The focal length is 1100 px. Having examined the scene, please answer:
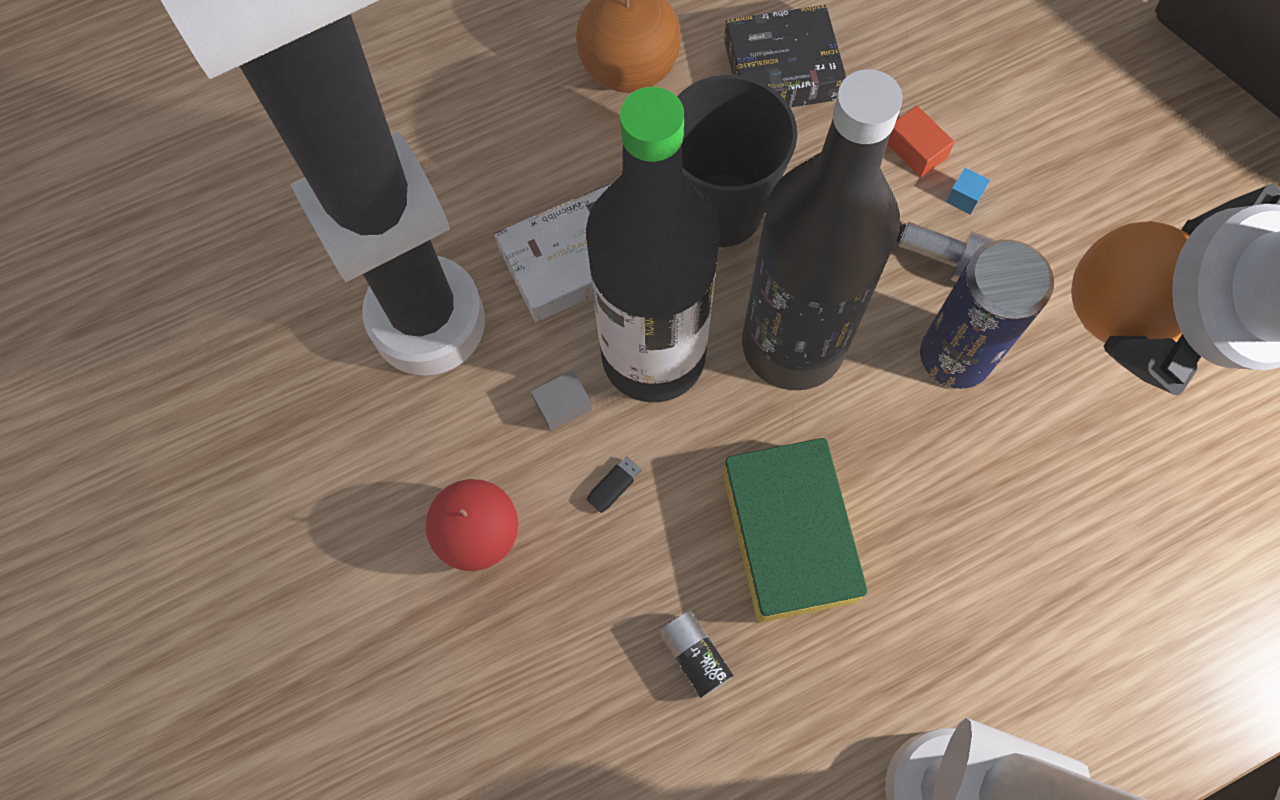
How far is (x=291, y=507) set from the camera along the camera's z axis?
76.1cm

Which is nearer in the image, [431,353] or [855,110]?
[855,110]

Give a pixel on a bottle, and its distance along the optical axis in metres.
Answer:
[653,257], 0.589 metres

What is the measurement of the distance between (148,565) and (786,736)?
445 mm

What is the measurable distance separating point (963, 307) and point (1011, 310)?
0.034 metres

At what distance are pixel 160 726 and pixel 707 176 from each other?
21.40 inches

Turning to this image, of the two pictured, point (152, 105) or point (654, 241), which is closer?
point (654, 241)

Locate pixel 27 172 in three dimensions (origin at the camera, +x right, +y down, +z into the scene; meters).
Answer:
(-0.477, -0.177, 0.853)

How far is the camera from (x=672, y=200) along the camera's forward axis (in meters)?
0.564

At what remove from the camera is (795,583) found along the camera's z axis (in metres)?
0.705

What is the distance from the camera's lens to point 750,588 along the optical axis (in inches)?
28.80

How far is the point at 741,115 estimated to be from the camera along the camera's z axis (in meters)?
0.778

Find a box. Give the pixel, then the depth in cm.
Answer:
[788,53], 84.8 cm

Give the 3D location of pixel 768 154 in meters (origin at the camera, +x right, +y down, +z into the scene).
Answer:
(0.092, -0.177, 0.788)

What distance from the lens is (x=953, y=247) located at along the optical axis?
31.06 inches

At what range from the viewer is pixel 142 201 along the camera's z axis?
843 mm

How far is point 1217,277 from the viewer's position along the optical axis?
21.05 inches

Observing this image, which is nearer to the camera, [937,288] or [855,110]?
[855,110]

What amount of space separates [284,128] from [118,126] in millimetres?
482
